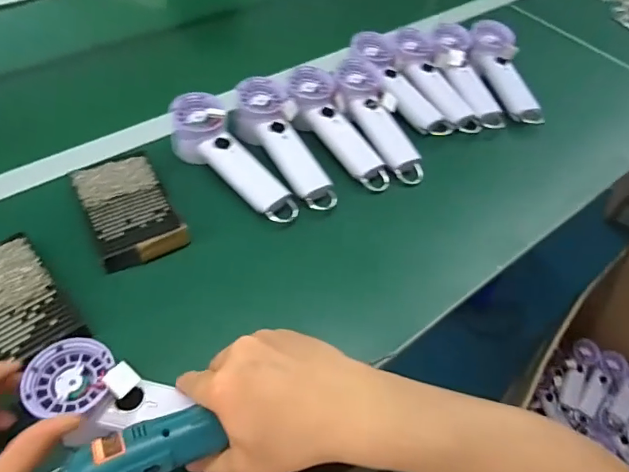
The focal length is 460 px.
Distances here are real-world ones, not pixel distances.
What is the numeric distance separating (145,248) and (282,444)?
0.870 ft

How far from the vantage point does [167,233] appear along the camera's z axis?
48.3 centimetres

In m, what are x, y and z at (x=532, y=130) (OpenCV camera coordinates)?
(0.322, -0.155, 0.684)

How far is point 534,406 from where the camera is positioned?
117.5 cm

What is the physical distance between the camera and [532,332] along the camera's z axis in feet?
4.141

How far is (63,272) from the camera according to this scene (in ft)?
1.662

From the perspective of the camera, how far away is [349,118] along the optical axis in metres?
0.602

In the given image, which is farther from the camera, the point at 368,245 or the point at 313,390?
the point at 368,245

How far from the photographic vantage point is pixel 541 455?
31.5 cm

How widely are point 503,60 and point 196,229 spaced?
1.748 ft

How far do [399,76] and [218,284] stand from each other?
0.388m

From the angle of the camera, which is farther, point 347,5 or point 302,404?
point 347,5

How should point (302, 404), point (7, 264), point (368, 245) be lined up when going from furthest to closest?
point (368, 245) > point (7, 264) > point (302, 404)

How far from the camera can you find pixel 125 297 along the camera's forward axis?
507mm

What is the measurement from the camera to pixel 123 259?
1.533ft

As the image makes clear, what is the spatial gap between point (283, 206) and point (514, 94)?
41.4 centimetres

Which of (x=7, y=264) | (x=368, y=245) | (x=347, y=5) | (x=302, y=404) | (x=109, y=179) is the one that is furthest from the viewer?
(x=347, y=5)

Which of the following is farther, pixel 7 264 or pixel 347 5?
pixel 347 5

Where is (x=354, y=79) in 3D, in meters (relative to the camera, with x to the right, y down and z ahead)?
(0.054, -0.211, 0.627)

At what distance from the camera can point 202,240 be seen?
0.530m

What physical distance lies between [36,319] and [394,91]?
50.6 centimetres

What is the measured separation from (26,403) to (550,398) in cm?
118.5

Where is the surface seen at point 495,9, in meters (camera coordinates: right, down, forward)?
(0.367, -0.459, 0.939)
